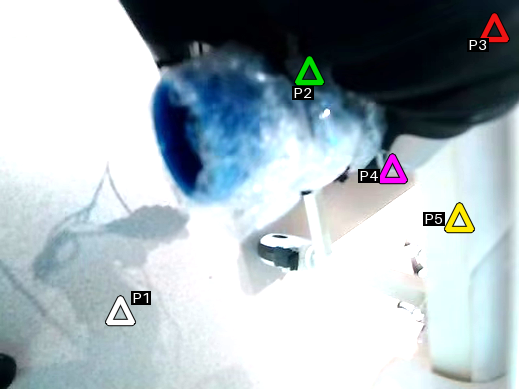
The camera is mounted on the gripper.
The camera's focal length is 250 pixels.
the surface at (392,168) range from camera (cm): 11.3
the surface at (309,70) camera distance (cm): 9.3
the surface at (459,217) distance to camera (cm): 22.5
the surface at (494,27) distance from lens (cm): 6.5
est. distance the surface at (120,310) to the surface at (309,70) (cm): 55.2
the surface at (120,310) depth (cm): 48.9
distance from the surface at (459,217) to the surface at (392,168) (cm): 16.4
